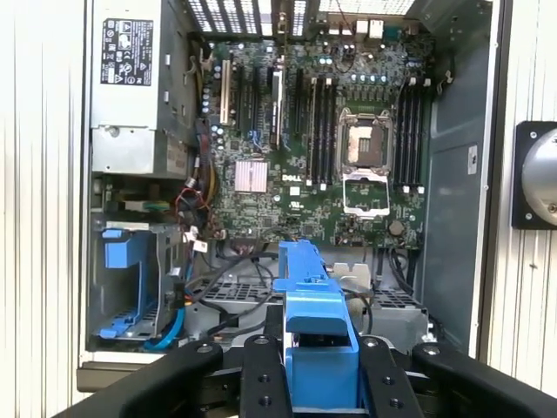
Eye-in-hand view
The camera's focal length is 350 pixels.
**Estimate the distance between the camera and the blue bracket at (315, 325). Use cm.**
roughly 11.0 centimeters

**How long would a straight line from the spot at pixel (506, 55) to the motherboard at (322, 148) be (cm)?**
roughly 23.2 centimeters

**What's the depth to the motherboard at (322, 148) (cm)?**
roughly 48.9 centimeters

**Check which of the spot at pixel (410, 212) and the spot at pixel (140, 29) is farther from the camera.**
the spot at pixel (410, 212)

